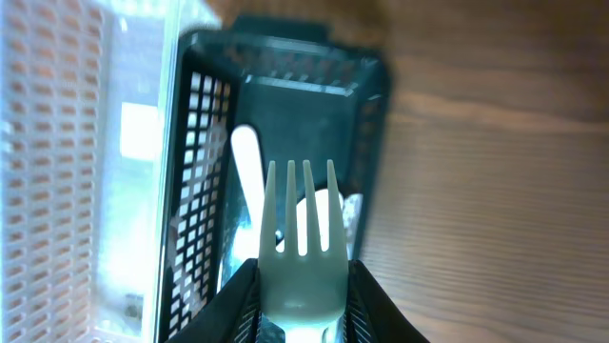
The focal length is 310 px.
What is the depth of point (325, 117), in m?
0.252
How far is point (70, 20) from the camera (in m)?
0.227
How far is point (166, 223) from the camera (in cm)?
19.6
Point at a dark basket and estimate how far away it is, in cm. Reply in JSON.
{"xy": [265, 76], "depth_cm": 25.1}
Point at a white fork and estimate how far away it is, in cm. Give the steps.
Location: (303, 280)
Edge pixels: (259, 252), (345, 250)
Span in the image = sqrt((345 - 259)^2 + (252 - 250)^2) = 86 px
Actual span: about 2.5 cm
Depth = focal length * actual span / span in the image = 310 * 2.5 / 86 = 9.0 cm
